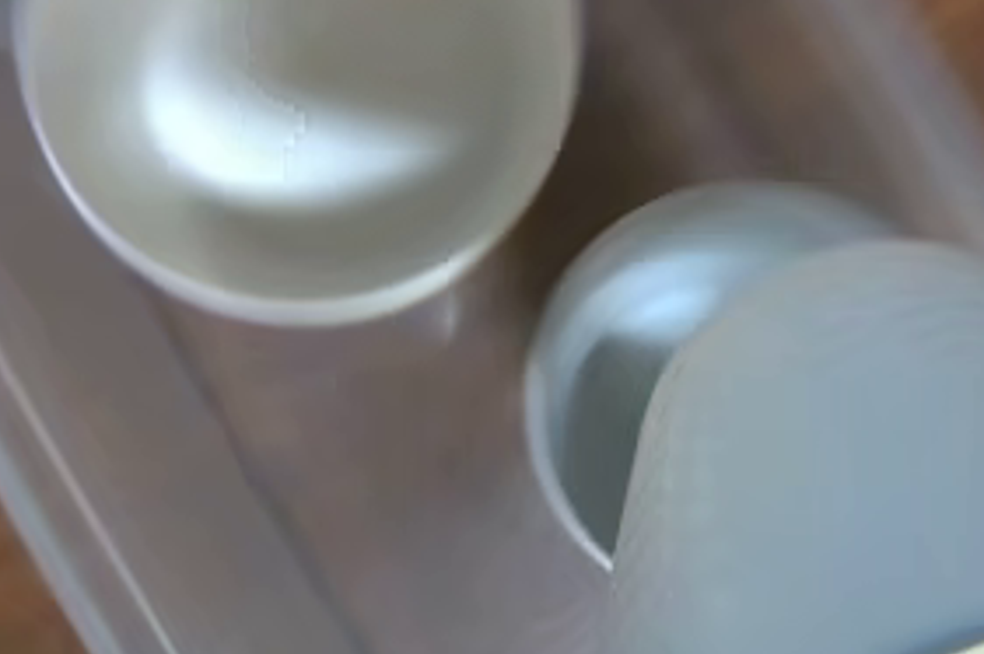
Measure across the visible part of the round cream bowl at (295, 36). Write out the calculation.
True size ≈ 11.9 cm
Edges: (15, 34), (579, 34)
Size in pixels = 579 - 15 = 564 px
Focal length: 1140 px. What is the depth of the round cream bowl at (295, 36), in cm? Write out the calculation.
Depth = focal length * true size / size in pixels = 1140 * 11.9 / 564 = 24.1 cm
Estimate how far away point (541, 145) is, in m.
0.251
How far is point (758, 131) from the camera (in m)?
0.306
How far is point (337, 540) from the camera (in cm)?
30.3
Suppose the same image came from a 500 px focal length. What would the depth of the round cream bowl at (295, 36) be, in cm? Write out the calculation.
Depth = focal length * true size / size in pixels = 500 * 11.9 / 564 = 10.5 cm
